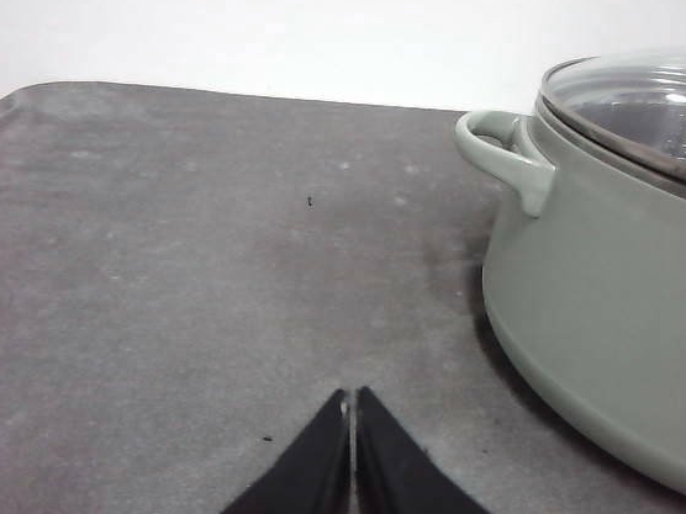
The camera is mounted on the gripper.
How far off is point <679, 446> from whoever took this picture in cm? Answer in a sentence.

The picture puts point <679, 446> at a depth of 21.2 centimeters.

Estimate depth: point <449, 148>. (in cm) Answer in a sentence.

The distance between the lens and point <449, 148> is 60.9 centimeters.

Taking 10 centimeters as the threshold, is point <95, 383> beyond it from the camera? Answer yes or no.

Yes

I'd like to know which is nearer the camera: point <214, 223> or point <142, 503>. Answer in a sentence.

Of point <214, 223> and point <142, 503>, nearest the camera position is point <142, 503>.

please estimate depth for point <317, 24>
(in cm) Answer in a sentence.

Looking through the camera, point <317, 24> is about 67.6 centimeters away.

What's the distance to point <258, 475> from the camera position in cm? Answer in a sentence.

Looking through the camera, point <258, 475> is about 24.1 centimeters away.

